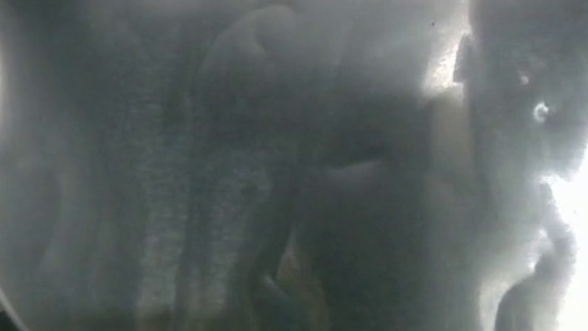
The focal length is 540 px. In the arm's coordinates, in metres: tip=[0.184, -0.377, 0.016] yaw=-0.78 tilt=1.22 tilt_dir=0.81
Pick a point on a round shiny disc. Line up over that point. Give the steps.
Round shiny disc: at (334, 142)
Spot straight below the gripper: (330, 247)
Gap right in the picture ≈ 0.006 m
Gap up in the picture ≈ -0.009 m, ignoring height (the point only appears above the landing spot because of the viewpoint)
Picture right, in the arm's axes = (cos(yaw), sin(yaw)) = (cos(-0.78), sin(-0.78)) = (0.711, -0.703)
Picture up, in the arm's axes = (-sin(yaw), cos(yaw)) = (0.703, 0.711)
Move = gap right × picture right + gap up × picture up = 0.006 × (0.711, -0.703) + (-0.009) × (0.703, 0.711) = (-0.002, -0.011) m
Target = tip + move = (0.184, -0.377) + (-0.002, -0.011) = (0.182, -0.388) m
Length of the move = √((-0.002)² + (-0.011)²) = 0.011 m
Already lined up (within 0.02 m)? 0.011 < 0.02, so yes
